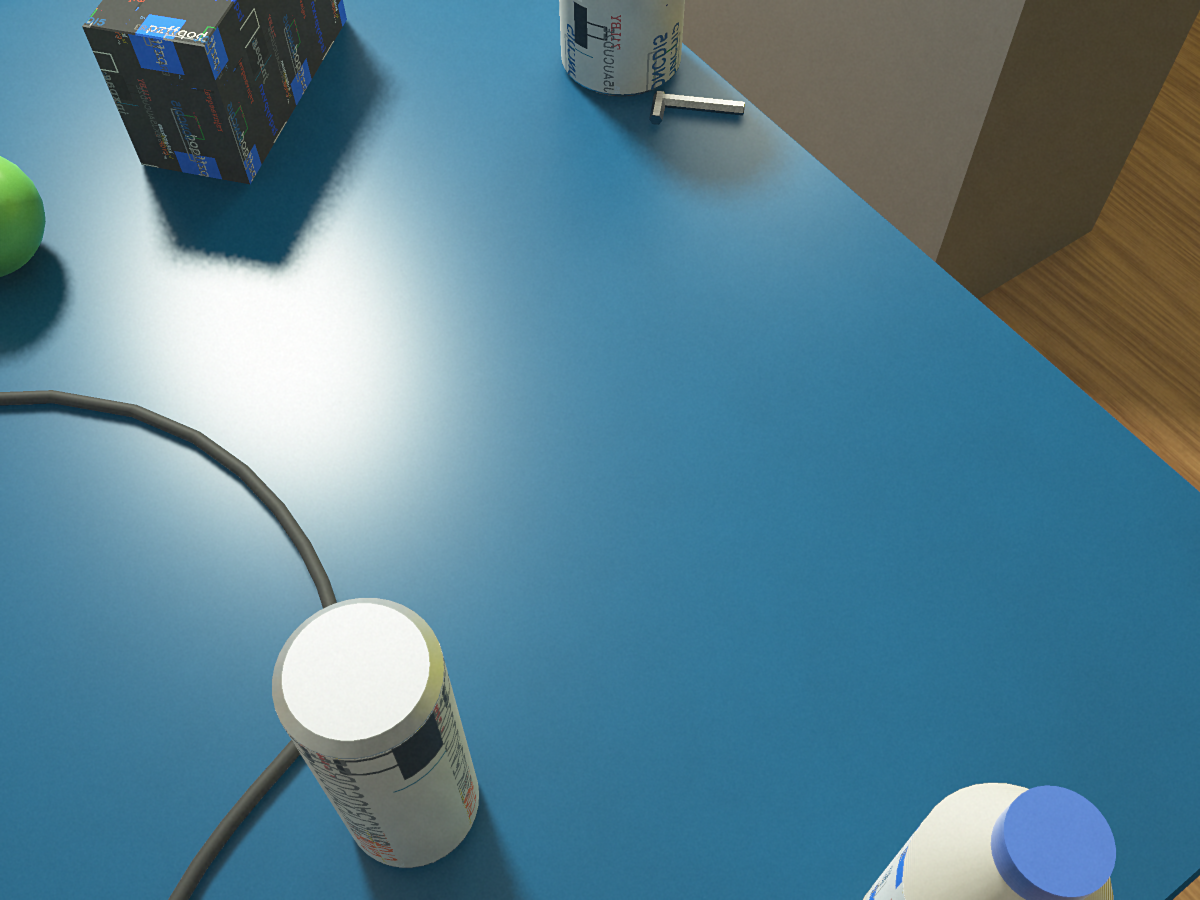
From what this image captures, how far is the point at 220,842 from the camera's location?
45.6cm

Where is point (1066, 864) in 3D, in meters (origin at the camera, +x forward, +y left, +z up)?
(0.316, -0.126, -0.112)

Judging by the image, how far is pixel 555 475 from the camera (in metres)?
0.56

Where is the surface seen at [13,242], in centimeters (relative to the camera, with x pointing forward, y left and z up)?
(59.5, 29.8, 10.6)

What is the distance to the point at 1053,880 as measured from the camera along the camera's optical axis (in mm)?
314

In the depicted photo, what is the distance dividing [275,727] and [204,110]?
13.24 inches

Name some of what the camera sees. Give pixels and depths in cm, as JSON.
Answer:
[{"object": "box", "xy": [210, 75], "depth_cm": 60.3}, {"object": "hex key", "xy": [691, 104], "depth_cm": 69.7}]

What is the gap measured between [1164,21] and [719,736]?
1.31 meters

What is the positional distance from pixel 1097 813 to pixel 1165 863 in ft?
0.55

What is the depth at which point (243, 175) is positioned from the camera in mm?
660

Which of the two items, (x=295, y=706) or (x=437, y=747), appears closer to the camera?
(x=295, y=706)

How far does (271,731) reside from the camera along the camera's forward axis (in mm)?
487

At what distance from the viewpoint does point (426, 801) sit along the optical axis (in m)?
0.40

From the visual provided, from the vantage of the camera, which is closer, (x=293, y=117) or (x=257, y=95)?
(x=257, y=95)

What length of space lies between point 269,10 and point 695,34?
120.2 centimetres

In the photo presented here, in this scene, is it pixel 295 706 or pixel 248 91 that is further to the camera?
pixel 248 91

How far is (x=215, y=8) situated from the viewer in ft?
1.98

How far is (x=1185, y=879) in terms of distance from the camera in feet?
1.49
